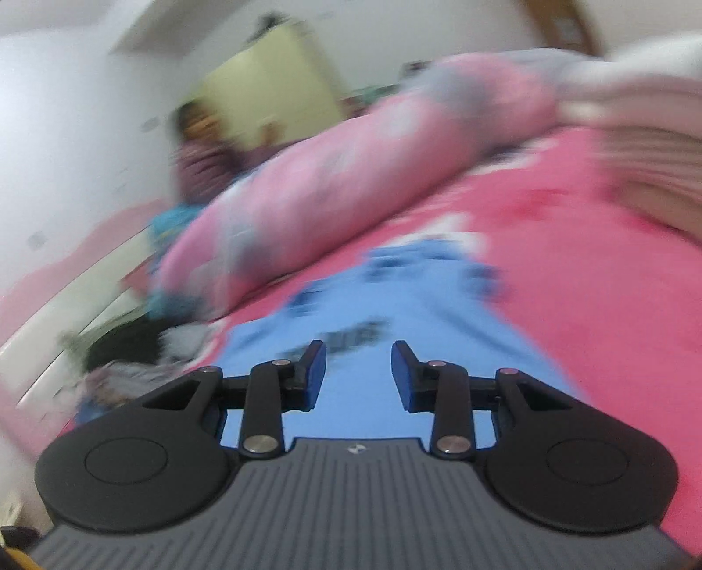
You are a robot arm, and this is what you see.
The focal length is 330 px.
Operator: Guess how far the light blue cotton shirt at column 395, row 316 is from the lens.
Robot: 0.40 m
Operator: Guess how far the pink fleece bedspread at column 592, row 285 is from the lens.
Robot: 0.26 m
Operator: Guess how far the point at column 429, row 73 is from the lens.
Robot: 0.68 m
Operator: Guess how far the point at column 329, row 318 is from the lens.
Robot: 0.49 m
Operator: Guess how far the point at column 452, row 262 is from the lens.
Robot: 0.42 m
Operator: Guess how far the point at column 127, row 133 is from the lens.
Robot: 1.62 m
